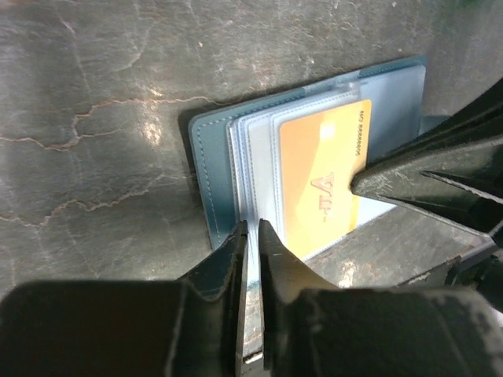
Could you estimate how far the orange-tan credit card at x=324, y=144 is from the fingertips of the gripper? Roughly is fine. Write numbers in words.

two inches

